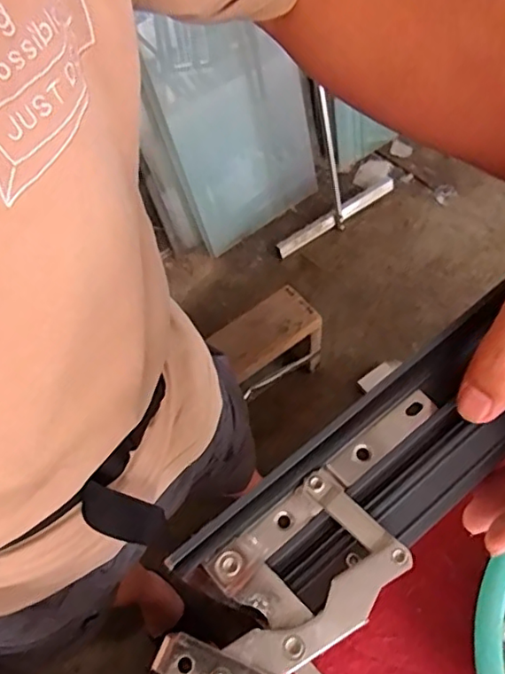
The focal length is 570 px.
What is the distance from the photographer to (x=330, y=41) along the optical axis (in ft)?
1.107

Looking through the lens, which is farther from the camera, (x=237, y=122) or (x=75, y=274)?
(x=237, y=122)

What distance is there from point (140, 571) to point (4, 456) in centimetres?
96.9

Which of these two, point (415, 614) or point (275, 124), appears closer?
point (415, 614)

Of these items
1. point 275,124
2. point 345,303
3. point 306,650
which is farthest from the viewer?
point 275,124

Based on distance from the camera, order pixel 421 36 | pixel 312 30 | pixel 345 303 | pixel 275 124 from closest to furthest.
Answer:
pixel 421 36 < pixel 312 30 < pixel 345 303 < pixel 275 124

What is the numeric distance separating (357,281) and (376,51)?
4.852 feet

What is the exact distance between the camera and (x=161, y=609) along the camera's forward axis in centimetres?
125.4

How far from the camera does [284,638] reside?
220 mm

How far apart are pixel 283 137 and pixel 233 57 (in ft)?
1.078

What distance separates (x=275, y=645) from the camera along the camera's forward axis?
21.8 centimetres

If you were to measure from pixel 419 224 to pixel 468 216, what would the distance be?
6.69 inches

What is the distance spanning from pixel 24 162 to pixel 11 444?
14.7 centimetres

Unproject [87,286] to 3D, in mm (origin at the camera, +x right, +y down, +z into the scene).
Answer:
(-81, -23, 281)

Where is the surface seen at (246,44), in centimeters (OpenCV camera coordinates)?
(-1.9, -98.4, 205.0)

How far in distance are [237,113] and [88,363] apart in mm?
1978

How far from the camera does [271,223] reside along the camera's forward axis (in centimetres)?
191.5

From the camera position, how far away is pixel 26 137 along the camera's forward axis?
22.8 centimetres

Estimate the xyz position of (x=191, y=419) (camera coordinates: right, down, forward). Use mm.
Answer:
(-60, 84, 559)

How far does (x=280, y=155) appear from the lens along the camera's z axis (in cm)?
203.0

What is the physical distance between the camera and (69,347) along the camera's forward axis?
11.52 inches

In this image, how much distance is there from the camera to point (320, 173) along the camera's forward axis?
1.932 metres

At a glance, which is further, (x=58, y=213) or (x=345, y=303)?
(x=345, y=303)
